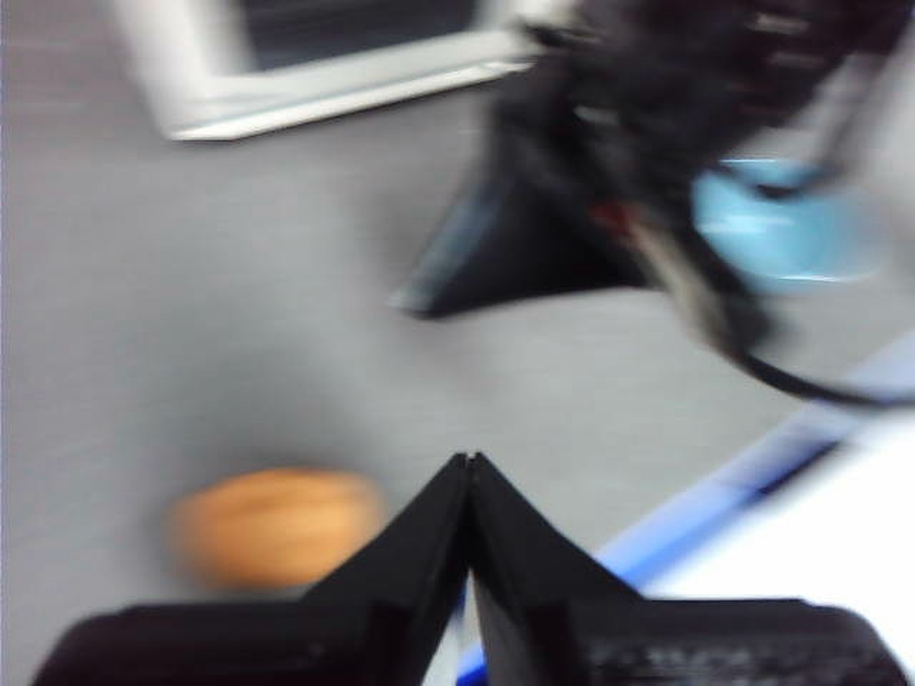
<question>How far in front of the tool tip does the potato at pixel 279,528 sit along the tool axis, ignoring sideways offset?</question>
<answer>Approximately 192mm.</answer>
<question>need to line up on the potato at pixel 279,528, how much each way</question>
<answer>104mm left and 147mm down in the tool frame.</answer>
